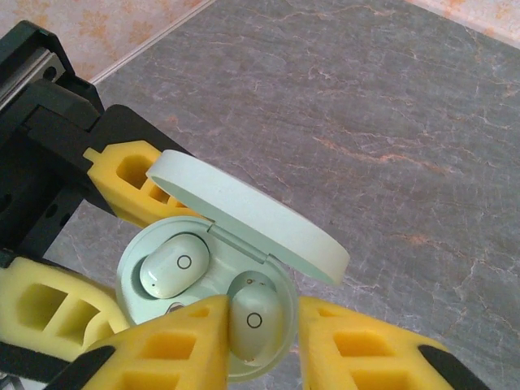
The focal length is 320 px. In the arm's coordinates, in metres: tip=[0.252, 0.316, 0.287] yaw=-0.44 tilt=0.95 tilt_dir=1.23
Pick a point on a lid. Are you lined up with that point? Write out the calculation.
Lid: pixel (240, 210)
Where the gripper would land if it went straight down: (264, 311)
Error right in the image ≈ 0.000 m
Error up in the image ≈ 0.017 m
Image right, in the arm's axes = (cos(yaw), sin(yaw)) = (cos(-0.44), sin(-0.44)) = (0.905, -0.426)
Image up, in the arm's axes = (-sin(yaw), cos(yaw)) = (0.426, 0.905)
Move = error right × image right + error up × image up = 0.000 × (0.905, -0.426) + 0.017 × (0.426, 0.905) = (0.007, 0.015) m
New position = tip + move = (0.252, 0.316) + (0.007, 0.015) = (0.259, 0.331) m
Length of the move = √(0.007² + 0.015²) = 0.017 m
Lined up (within 0.02 m)? 0.017 < 0.02, so yes
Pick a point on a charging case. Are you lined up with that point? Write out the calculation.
Charging case: pixel (249, 231)
Where the gripper would land if it went straight down: (264, 311)
Error right in the image ≈ 0.000 m
Error up in the image ≈ 0.016 m
Image right, in the arm's axes = (cos(yaw), sin(yaw)) = (cos(-0.44), sin(-0.44)) = (0.905, -0.426)
Image up, in the arm's axes = (-sin(yaw), cos(yaw)) = (0.426, 0.905)
Move = error right × image right + error up × image up = 0.000 × (0.905, -0.426) + 0.016 × (0.426, 0.905) = (0.007, 0.014) m
New position = tip + move = (0.252, 0.316) + (0.007, 0.014) = (0.259, 0.330) m
Length of the move = √(0.007² + 0.014²) = 0.016 m
Lined up (within 0.02 m)? 0.016 < 0.02, so yes
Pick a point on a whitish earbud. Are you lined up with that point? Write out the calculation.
Whitish earbud: pixel (179, 262)
Where the gripper would land if it went straight down: (264, 311)
Error right in the image ≈ -0.024 m
Error up in the image ≈ 0.013 m
Image right, in the arm's axes = (cos(yaw), sin(yaw)) = (cos(-0.44), sin(-0.44)) = (0.905, -0.426)
Image up, in the arm's axes = (-sin(yaw), cos(yaw)) = (0.426, 0.905)
Move = error right × image right + error up × image up = -0.024 × (0.905, -0.426) + 0.013 × (0.426, 0.905) = (-0.016, 0.022) m
New position = tip + move = (0.252, 0.316) + (-0.016, 0.022) = (0.236, 0.338) m
Length of the move = √((-0.016)² + 0.022²) = 0.027 m
Lined up (within 0.02 m)? 0.027 ≥ 0.02, so no
